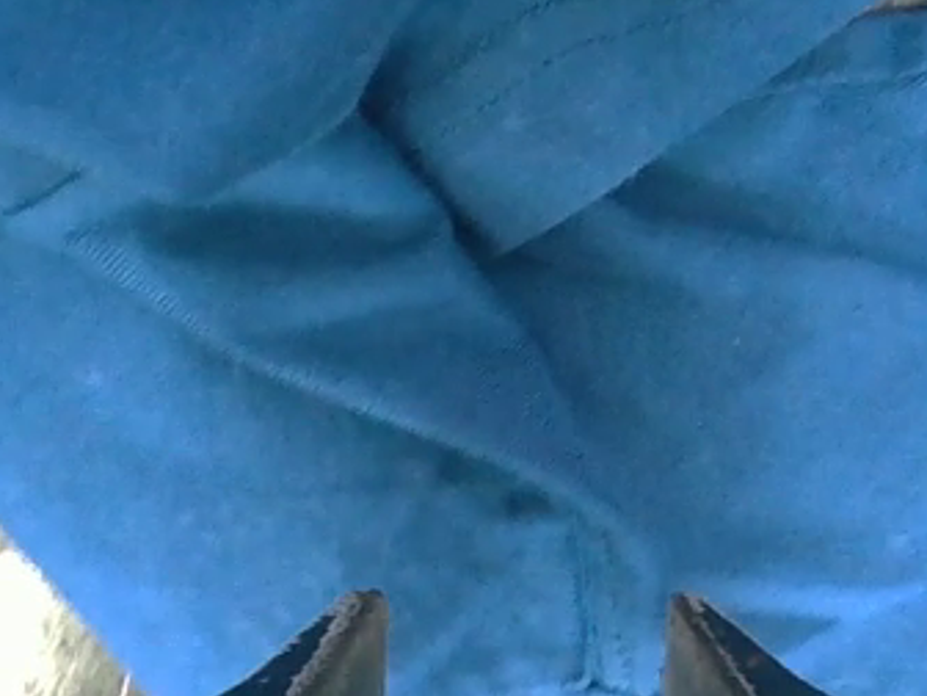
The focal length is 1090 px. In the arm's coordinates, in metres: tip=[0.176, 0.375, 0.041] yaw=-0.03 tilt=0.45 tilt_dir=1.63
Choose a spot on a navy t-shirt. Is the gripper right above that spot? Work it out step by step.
Navy t-shirt: pixel (798, 360)
Where the gripper would land: (523, 582)
Gap right in the picture: about 0.040 m
Gap up in the picture: about 0.029 m
Picture right, in the arm's axes = (cos(yaw), sin(yaw)) = (cos(-0.03), sin(-0.03)) = (1.000, -0.030)
Picture up, in the arm's axes = (-sin(yaw), cos(yaw)) = (0.030, 1.000)
Move = gap right * picture right + gap up * picture up = 0.040 * (1.000, -0.030) + 0.029 * (0.030, 1.000) = (0.041, 0.028) m
New position = tip + move = (0.176, 0.375) + (0.041, 0.028) = (0.217, 0.403) m
Length of the move = sqrt(0.041^2 + 0.028^2) = 0.050 m
Lined up (within 0.02 m)? 0.050 >= 0.02, so no
